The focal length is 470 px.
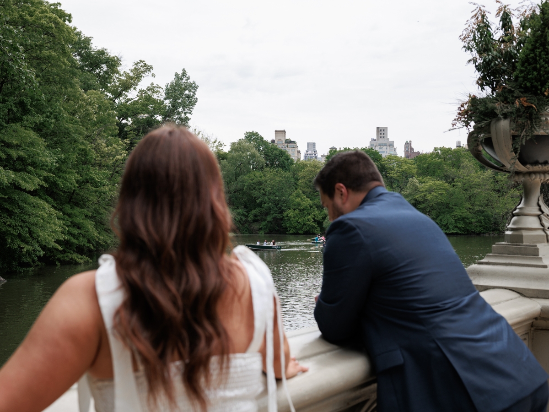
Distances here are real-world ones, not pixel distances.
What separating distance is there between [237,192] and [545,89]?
178 ft

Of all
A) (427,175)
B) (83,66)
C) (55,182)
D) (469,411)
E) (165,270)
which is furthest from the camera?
(427,175)

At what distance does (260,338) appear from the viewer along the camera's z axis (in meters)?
1.01

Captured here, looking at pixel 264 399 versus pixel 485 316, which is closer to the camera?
pixel 264 399

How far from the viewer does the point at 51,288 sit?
56.1ft

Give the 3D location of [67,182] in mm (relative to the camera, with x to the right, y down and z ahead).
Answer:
(-8830, -1003, 20156)

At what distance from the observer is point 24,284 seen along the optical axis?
57.5 ft

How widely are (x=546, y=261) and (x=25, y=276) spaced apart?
2011cm

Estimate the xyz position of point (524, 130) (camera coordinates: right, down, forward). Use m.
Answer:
(1.40, -0.42, 2.65)

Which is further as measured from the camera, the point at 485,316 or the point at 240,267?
the point at 485,316

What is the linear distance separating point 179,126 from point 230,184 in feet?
180

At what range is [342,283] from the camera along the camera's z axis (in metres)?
1.46

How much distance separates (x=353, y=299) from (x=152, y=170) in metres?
0.82

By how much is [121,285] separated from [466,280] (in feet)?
3.74

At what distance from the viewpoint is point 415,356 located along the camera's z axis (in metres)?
1.39

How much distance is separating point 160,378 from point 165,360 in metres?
0.04

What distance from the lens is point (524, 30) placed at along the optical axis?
9.36 ft

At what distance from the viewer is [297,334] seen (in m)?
1.70

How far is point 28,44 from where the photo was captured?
16.8 meters

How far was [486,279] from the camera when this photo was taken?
2703 millimetres

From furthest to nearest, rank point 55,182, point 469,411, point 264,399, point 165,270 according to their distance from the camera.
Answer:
point 55,182 → point 469,411 → point 264,399 → point 165,270

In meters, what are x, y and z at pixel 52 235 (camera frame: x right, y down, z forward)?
(-8.53, 1.15, 18.23)

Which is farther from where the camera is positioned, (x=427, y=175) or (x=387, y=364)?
(x=427, y=175)
